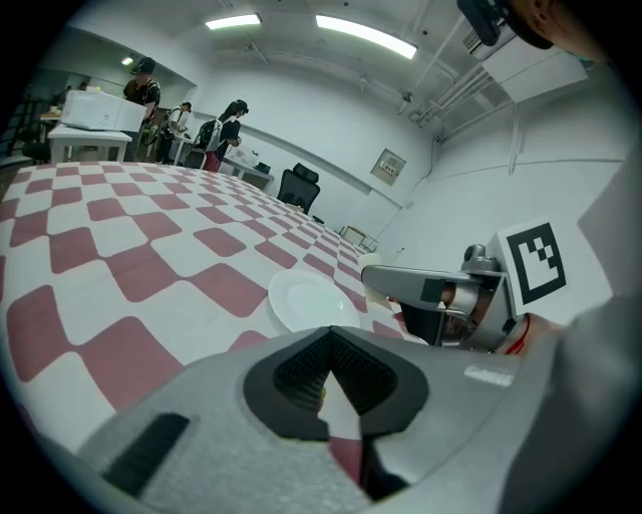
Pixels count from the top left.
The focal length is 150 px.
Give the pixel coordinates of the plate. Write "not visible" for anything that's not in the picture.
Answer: (305, 297)
